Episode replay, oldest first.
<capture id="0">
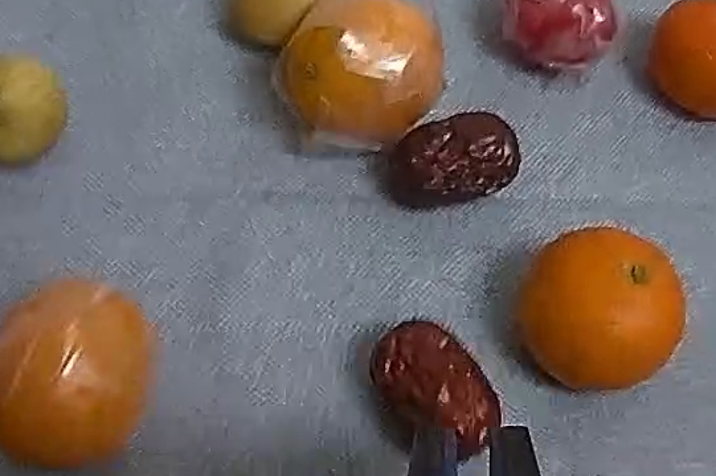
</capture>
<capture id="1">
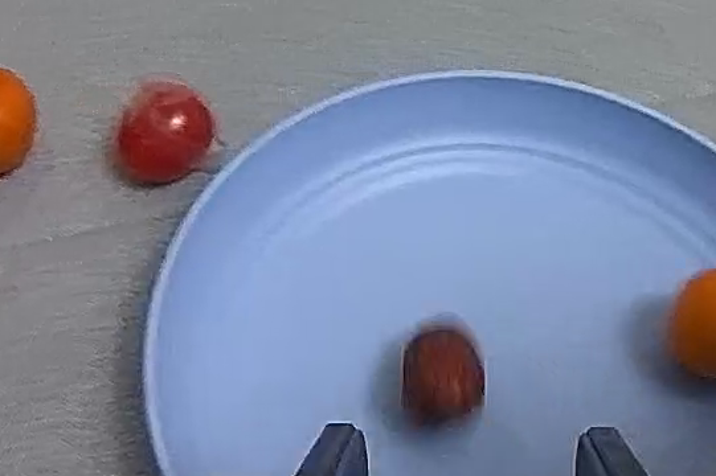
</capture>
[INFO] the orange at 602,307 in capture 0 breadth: 4.1 cm
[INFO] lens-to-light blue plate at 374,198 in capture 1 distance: 29.7 cm
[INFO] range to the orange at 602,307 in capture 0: 21.6 cm
